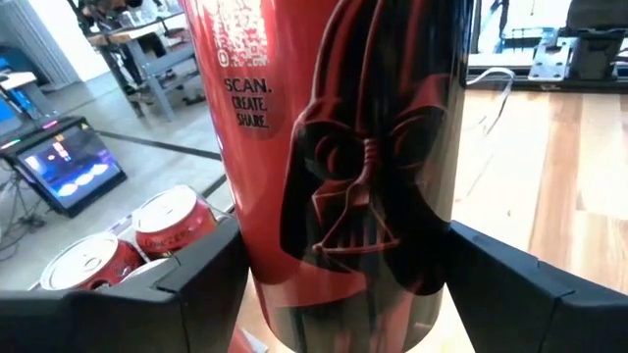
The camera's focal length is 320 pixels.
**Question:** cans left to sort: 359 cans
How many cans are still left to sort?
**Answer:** There are 359 cans left to sort.

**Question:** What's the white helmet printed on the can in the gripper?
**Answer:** The helmet is black, not white.

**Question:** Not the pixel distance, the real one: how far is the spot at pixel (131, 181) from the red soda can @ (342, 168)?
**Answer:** around 2.68 meters

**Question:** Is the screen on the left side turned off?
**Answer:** No, it's lit up and showing an image.

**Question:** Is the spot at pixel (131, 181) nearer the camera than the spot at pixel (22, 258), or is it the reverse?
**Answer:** the spot at pixel (22, 258)

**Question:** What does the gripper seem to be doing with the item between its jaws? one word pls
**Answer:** Grasping

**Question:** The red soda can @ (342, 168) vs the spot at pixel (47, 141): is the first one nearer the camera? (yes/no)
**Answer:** yes

